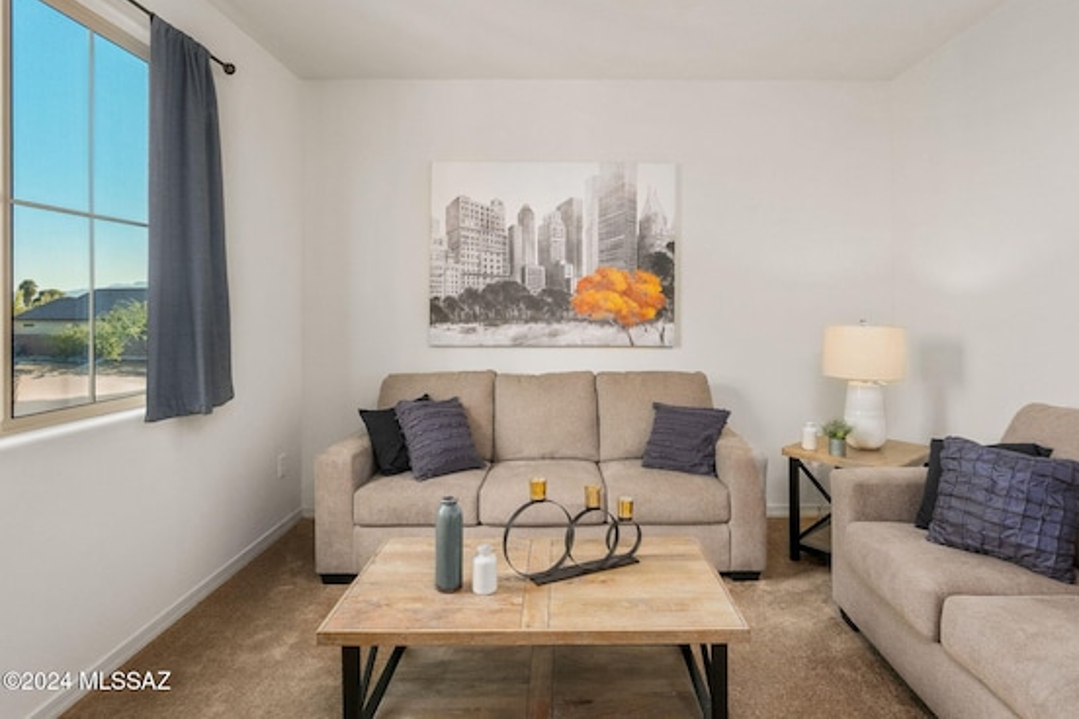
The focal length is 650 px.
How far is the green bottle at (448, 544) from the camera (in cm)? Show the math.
Edge pixels: (449, 495), (448, 593)
Physical size ≈ 30.4 cm
Size in the image = √((449 − 448)² + (593 − 495)²) = 98 px
Distance = focal length × physical size ÷ size in the image = 650 × 30.4 ÷ 98 = 201.6 cm
